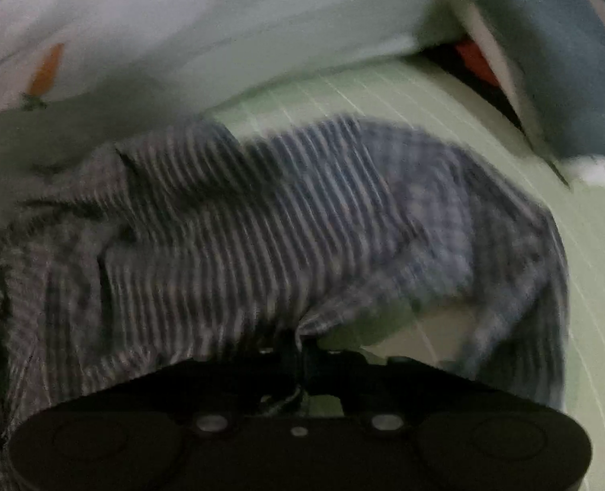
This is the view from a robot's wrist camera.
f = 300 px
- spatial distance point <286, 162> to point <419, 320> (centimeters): 12.2
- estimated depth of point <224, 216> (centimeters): 17.2
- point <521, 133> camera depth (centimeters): 25.7
